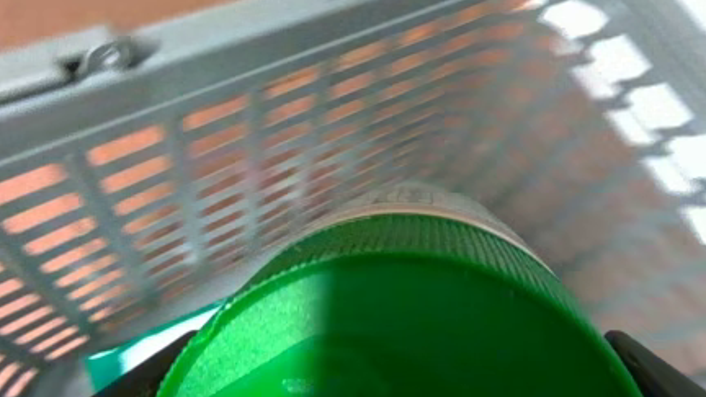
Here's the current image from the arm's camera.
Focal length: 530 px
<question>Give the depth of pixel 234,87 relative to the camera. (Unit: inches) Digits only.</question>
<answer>7.9</answer>
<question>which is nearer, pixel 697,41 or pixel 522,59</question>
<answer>pixel 697,41</answer>
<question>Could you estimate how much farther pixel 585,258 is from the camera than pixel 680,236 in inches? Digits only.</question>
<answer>2.7</answer>
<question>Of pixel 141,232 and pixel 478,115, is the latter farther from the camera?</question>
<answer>yes</answer>
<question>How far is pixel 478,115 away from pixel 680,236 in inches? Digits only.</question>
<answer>5.8</answer>
